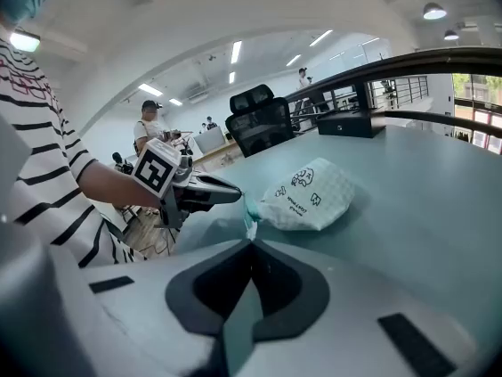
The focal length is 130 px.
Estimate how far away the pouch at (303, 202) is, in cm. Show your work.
Physical span ~ 9.4 cm
Edge pixels: (287, 176), (320, 230)
Span in pixels = sqrt((320 - 287)**2 + (230 - 176)**2) = 63 px
Depth = focal length * physical span / span in pixels = 130 * 9.4 / 63 = 19.4 cm
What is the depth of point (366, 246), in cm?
12.4
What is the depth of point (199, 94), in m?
4.755
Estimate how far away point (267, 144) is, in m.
1.069
